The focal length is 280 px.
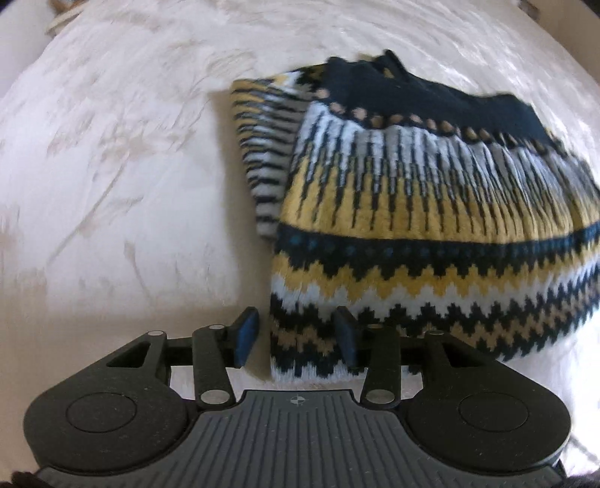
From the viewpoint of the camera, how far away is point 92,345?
0.415ft

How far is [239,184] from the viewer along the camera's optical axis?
0.167 meters

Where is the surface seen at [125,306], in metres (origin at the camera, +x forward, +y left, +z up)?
(0.136, 0.099, -0.032)

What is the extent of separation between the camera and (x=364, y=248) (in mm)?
146

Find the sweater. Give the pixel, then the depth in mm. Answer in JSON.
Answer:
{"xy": [431, 225], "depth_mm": 152}

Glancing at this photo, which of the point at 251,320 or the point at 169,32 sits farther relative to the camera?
the point at 169,32

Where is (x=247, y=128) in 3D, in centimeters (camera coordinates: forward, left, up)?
(17.7, 3.5, 8.5)

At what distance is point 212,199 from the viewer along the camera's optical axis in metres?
0.162

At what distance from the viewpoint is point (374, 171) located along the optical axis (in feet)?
0.548

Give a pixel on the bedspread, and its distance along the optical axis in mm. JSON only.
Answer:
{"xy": [113, 188], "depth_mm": 162}

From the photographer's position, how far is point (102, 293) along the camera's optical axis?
13.7 cm

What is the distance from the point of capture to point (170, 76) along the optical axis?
20.2 centimetres

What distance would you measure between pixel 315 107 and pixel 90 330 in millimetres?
208

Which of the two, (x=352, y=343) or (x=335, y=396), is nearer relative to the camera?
(x=335, y=396)

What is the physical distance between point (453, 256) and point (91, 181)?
0.840ft

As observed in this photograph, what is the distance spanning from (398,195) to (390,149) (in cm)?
3.8

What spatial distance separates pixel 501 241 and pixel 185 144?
228mm

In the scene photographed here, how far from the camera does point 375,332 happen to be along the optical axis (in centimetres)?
9.7

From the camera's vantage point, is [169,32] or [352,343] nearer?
[352,343]
